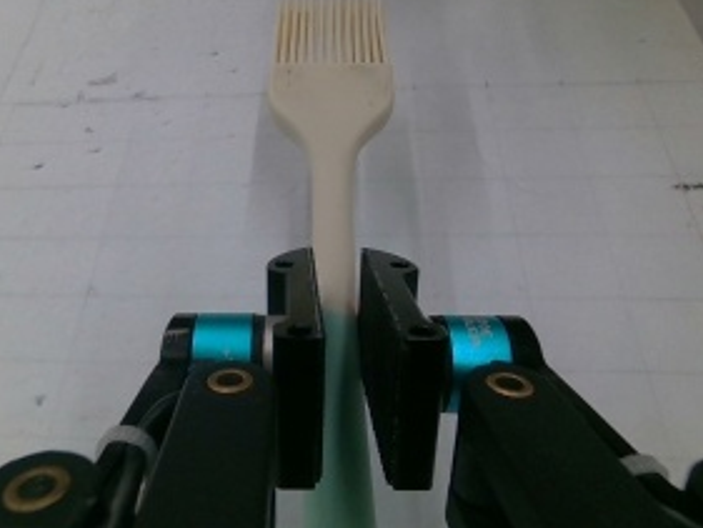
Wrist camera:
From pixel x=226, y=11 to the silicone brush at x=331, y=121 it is 117 millimeters.
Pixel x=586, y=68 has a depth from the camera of 195 millimeters.
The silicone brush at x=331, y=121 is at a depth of 131 millimeters.
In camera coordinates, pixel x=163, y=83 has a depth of 192 millimeters.
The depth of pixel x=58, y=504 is 47 millimeters.
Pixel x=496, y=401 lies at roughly 65 millimeters from the camera.
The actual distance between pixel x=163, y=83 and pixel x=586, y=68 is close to 148 millimeters.
